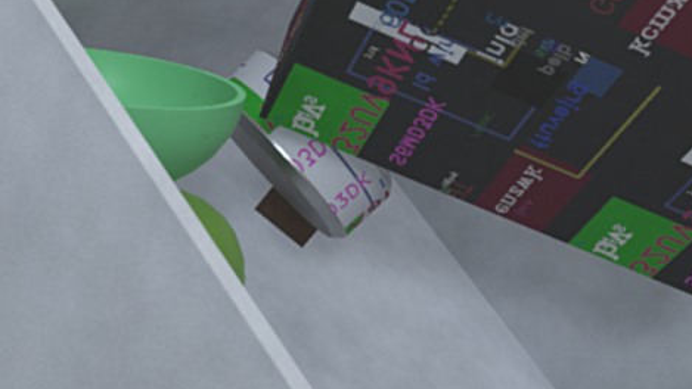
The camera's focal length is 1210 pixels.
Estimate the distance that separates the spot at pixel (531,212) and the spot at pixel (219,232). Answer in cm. 12.7
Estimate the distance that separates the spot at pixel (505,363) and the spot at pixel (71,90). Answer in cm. 40.4
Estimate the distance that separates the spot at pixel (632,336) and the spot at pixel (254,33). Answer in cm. 23.9
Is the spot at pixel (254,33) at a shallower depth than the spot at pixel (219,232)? no
